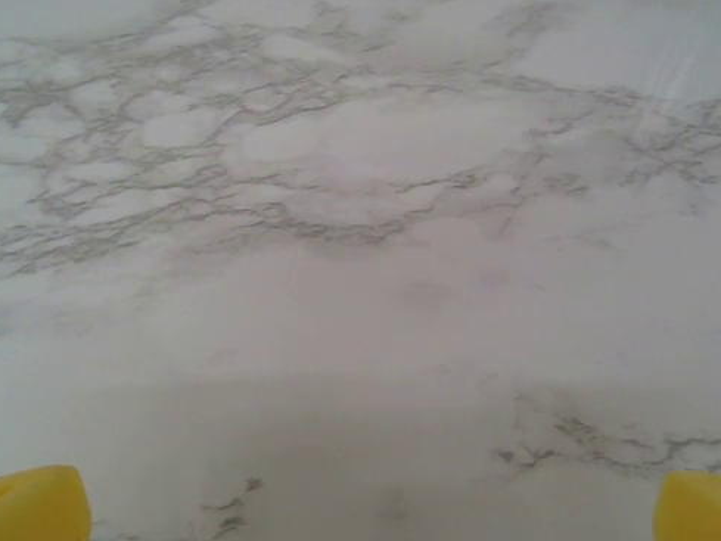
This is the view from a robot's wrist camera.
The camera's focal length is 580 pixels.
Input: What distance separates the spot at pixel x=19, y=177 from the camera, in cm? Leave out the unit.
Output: 21.7
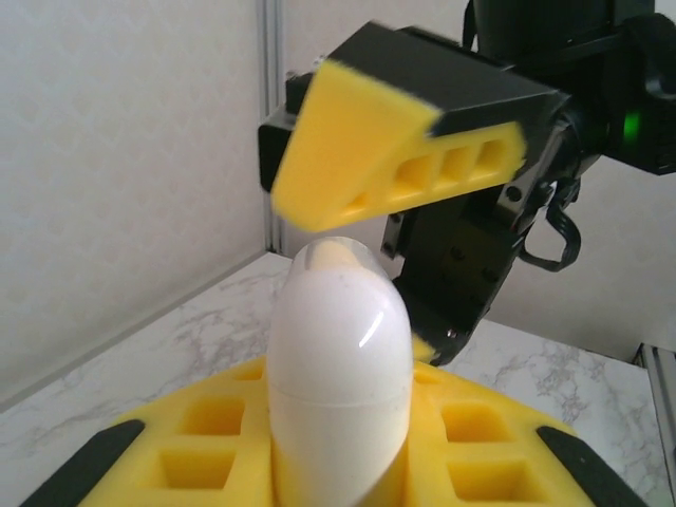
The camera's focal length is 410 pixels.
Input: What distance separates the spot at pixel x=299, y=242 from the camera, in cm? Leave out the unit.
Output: 93.8
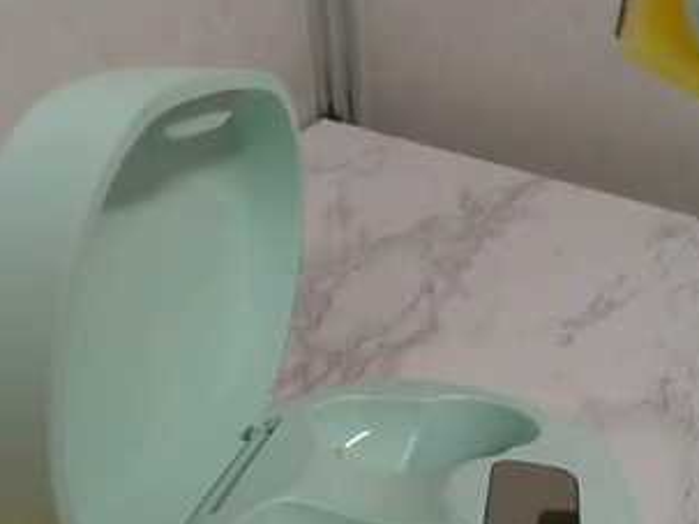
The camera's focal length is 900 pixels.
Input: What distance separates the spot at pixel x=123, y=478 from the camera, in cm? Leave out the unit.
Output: 7.9
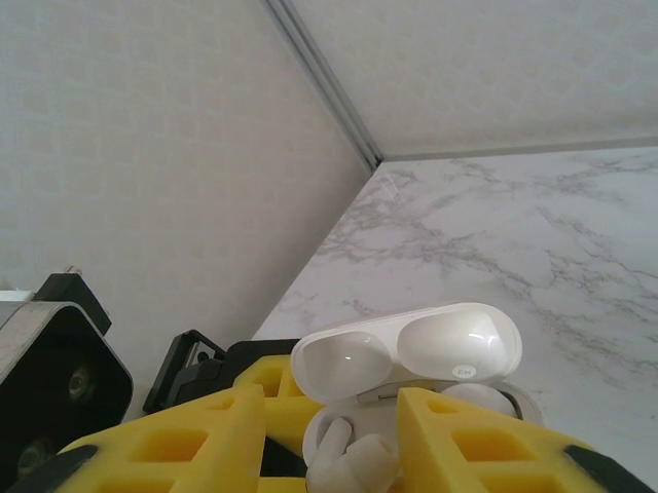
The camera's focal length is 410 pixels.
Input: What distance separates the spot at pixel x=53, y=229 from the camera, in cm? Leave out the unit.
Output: 53.6
